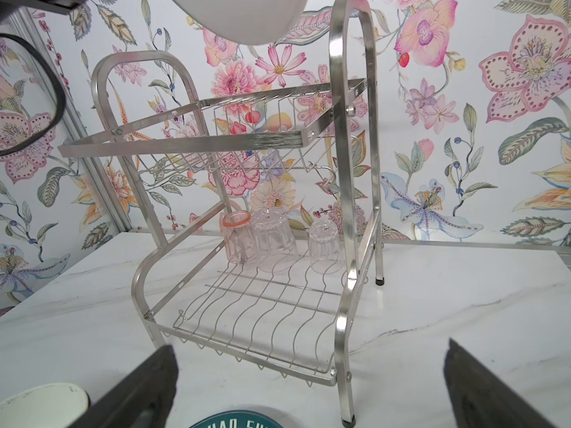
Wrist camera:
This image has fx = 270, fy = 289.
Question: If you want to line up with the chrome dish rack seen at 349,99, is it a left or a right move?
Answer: Right.

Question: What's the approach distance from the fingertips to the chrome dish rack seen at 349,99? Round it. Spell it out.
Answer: Nineteen centimetres.

